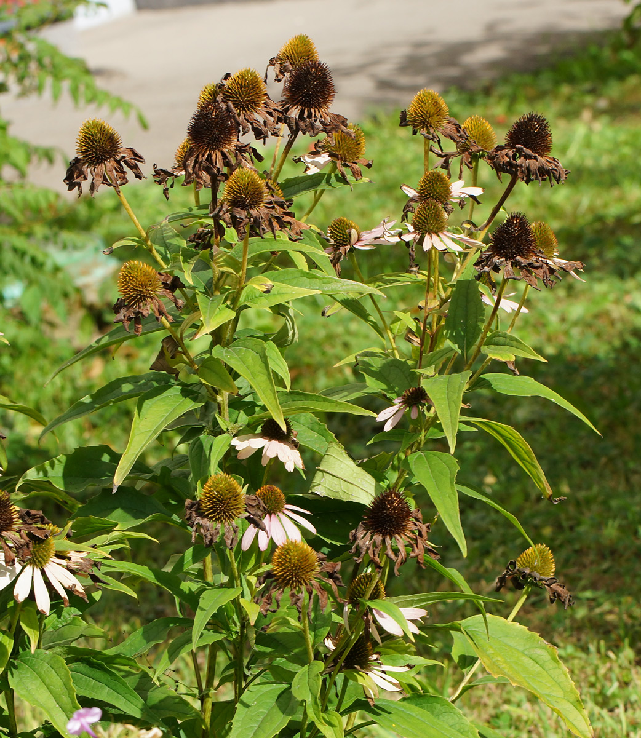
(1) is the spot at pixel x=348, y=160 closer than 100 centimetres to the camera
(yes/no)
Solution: Yes.
